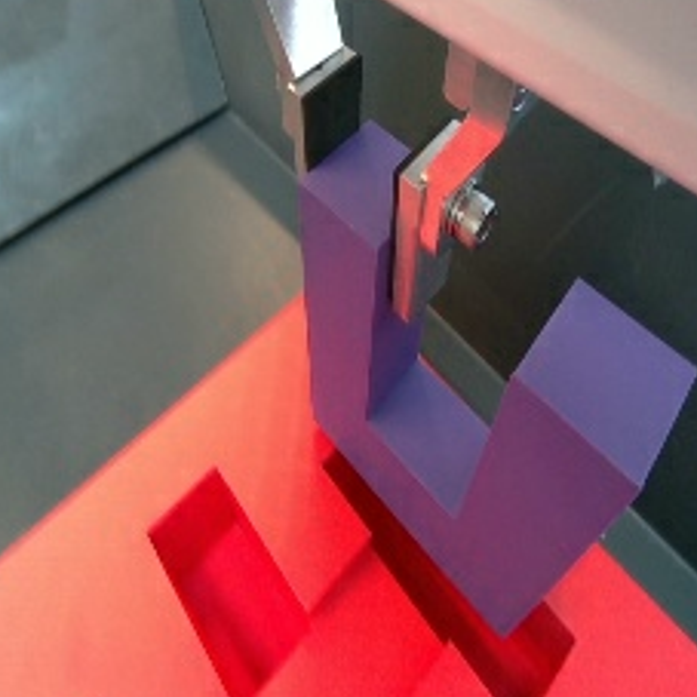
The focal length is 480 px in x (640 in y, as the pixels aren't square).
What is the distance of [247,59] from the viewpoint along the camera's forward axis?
1.239 feet

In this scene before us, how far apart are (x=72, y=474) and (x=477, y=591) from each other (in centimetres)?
22.0

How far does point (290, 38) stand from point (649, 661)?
195mm

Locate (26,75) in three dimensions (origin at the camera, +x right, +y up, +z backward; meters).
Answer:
(-0.241, 0.153, -0.352)

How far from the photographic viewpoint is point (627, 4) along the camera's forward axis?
0.057m

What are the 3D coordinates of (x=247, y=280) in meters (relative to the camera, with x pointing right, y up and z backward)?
(-0.070, 0.035, -0.330)

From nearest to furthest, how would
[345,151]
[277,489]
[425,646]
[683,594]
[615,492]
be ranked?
[615,492], [345,151], [425,646], [277,489], [683,594]

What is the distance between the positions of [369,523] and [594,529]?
0.132 meters

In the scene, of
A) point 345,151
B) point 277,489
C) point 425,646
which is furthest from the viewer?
point 277,489

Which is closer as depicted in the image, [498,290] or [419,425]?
[419,425]

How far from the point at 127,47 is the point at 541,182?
0.334 meters

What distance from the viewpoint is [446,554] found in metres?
0.183

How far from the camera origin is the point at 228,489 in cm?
20.9

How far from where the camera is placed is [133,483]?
204 millimetres

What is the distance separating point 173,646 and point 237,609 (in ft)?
0.167

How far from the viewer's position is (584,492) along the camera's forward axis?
0.366ft

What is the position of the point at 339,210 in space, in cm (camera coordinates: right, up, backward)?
(-0.3, 2.9, -13.4)

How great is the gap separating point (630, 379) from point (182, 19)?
0.421 m

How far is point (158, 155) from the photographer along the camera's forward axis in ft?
1.299

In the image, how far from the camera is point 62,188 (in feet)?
1.185

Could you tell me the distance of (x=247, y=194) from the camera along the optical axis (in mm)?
370

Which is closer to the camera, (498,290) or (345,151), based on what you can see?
(345,151)

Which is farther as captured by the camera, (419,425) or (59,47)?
(59,47)
